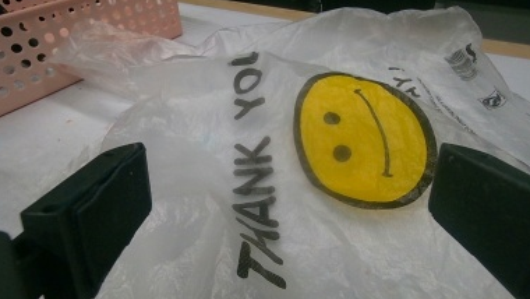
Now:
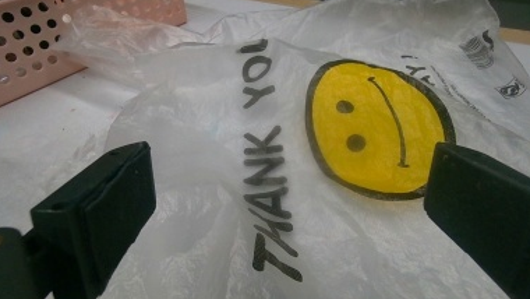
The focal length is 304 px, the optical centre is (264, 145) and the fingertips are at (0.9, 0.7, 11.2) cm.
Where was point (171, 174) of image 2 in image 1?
[161, 184]
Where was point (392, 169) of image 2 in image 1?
[376, 179]
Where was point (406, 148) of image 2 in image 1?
[390, 158]
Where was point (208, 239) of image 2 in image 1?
[196, 247]
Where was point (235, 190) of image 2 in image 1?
[223, 200]
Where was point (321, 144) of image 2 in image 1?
[308, 154]
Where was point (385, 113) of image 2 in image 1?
[370, 124]
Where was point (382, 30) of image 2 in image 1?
[370, 42]
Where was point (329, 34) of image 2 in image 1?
[319, 46]
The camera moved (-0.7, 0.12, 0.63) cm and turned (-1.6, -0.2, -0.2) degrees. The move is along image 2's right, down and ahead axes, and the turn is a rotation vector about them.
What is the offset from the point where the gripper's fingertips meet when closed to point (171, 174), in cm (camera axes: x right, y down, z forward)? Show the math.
In image 1: (161, 184)
Lens distortion: small
With the camera's turn undone = (161, 184) rotated by (1.6, 0.2, 0.2) degrees = (162, 175)
Parallax in x = 162 - 171 = -9 px, too small to triangulate
Estimated depth ~ 19.9 cm
Right of the camera = (x - centre x) * depth / focal length = (171 - 264) * 19.9 / 304 = -6.1 cm
Down from the camera = (y - centre y) * depth / focal length = (174 - 145) * 19.9 / 304 = 1.9 cm
From the fingertips = (right, down, depth) - fingertips = (-6.1, 1.9, 19.9) - (0.9, 0.7, 11.2) = (-7.0, 1.2, 8.7) cm
Between the fingers? no
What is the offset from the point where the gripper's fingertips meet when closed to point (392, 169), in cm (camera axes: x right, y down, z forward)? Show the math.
In image 1: (376, 179)
Lens distortion: small
With the camera's turn undone = (376, 179) rotated by (1.6, 0.2, 0.2) degrees = (377, 171)
Parallax in x = 377 - 392 = -15 px
Pixels from centre = 377 - 264 = 113 px
Depth = (focal length * move right - pixels from centre * move ahead) / parallax = (304 * (-0.7) - 113 * 0.63) / (-15) = (-212.8 - 71.19) / (-15) = -283.99 / (-15) = 18.9 cm
Right of the camera = (x - centre x) * depth / focal length = (392 - 264) * 18.9 / 304 = 8.0 cm
Down from the camera = (y - centre y) * depth / focal length = (169 - 145) * 18.9 / 304 = 1.5 cm
From the fingertips = (right, down, depth) - fingertips = (8.0, 1.5, 18.9) - (0.9, 0.7, 11.2) = (7.1, 0.8, 7.7) cm
Between the fingers? no
